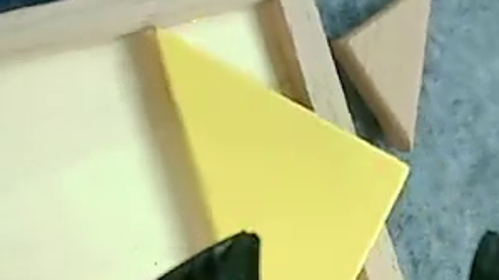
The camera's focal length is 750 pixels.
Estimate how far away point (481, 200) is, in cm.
20.9
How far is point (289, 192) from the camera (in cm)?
16.6
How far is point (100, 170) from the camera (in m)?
0.17
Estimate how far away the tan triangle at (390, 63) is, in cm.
20.0
